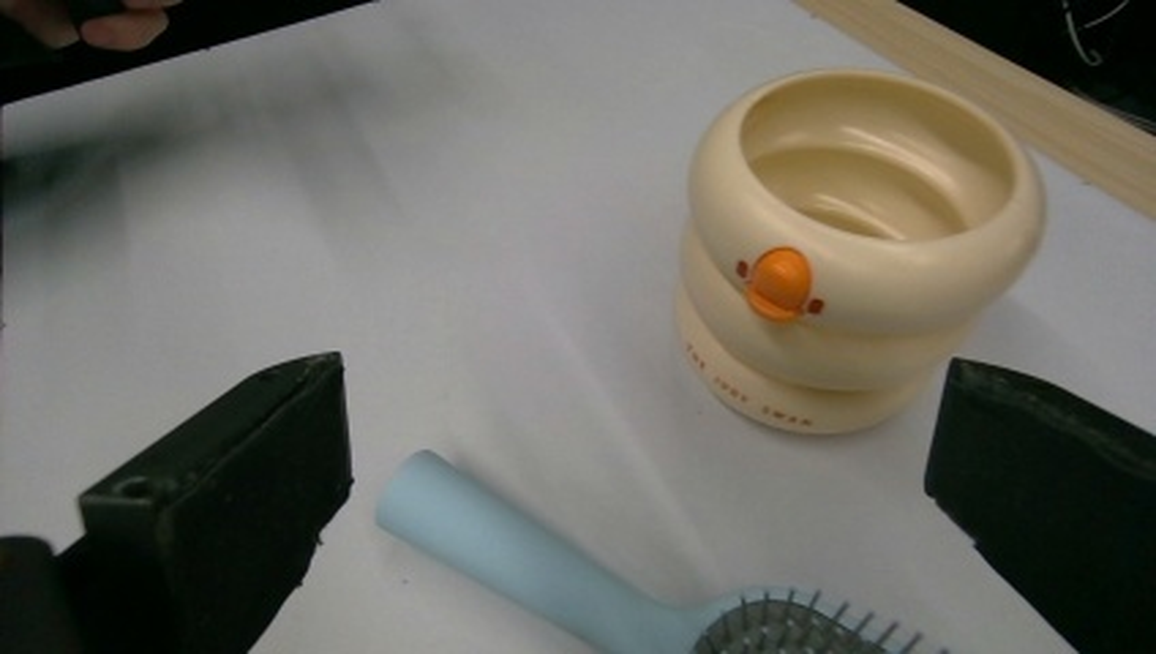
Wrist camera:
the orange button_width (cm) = 1.5
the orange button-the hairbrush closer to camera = orange button
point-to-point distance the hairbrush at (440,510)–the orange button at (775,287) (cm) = 13.1
